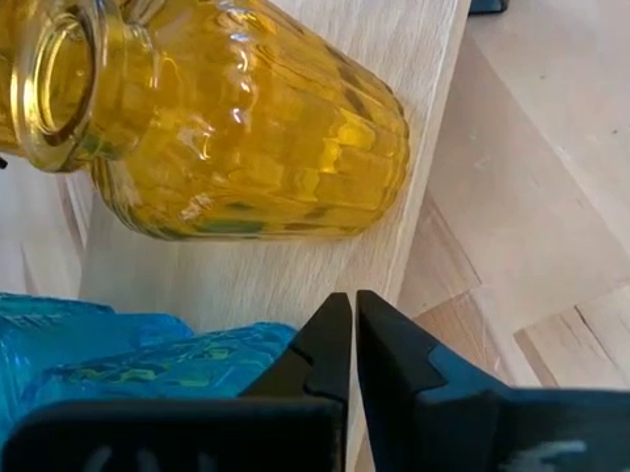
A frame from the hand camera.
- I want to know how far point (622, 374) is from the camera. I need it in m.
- The distance from the camera to point (622, 374) is 0.14 m.
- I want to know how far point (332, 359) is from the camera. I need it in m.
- The distance from the camera to point (332, 359) is 0.07 m.
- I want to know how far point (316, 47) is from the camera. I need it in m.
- The distance from the camera to point (316, 47) is 0.10 m.
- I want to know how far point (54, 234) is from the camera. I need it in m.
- The distance from the camera to point (54, 234) is 0.38 m.
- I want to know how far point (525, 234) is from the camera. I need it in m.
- The distance from the camera to point (525, 234) is 0.16 m.
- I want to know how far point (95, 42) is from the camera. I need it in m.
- The distance from the camera to point (95, 42) is 0.07 m.
